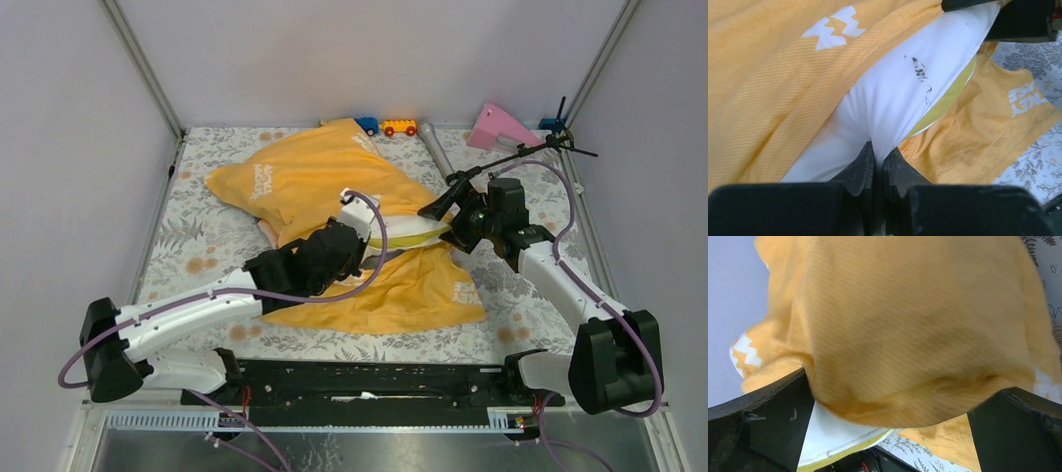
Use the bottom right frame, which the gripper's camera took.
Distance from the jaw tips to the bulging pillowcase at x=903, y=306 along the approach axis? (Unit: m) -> 0.007 m.
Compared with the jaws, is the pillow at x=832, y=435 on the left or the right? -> Left.
